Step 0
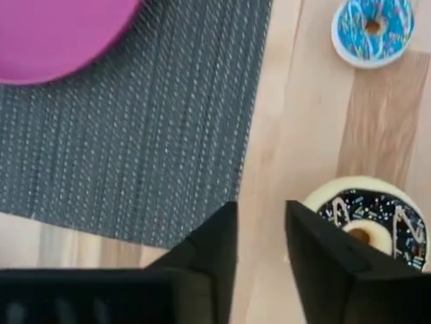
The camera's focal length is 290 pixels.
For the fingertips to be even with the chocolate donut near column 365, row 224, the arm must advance 5 centimeters.
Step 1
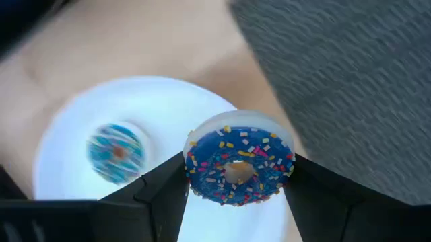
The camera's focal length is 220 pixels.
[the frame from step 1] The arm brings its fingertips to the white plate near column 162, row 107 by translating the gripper 5 centimeters to the left, 1 centimeter up and 5 centimeters forward.
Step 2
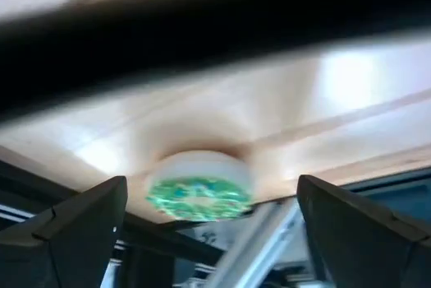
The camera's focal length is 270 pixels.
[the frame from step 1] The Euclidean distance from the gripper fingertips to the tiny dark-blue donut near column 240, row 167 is 2 centimeters.
